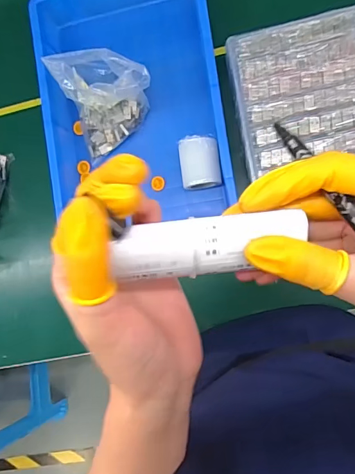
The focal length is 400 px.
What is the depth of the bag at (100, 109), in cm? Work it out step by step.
Edge pixels: (57, 53), (108, 154)
True size ≈ 15.0 cm
Apparent size = √((108 − 57)² + (154 − 53)²) = 113 px
Distance = focal length × true size / apparent size = 400 × 15.0 / 113 = 53.1 cm
